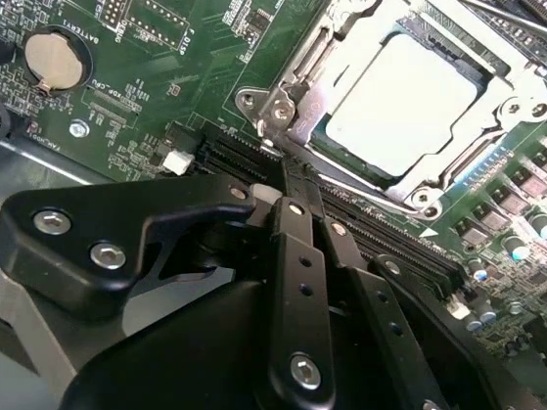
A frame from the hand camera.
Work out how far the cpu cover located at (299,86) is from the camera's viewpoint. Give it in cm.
~13.8 cm
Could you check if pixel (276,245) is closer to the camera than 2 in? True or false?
false
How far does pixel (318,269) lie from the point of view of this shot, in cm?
~9.3 cm
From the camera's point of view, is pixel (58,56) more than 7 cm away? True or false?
true
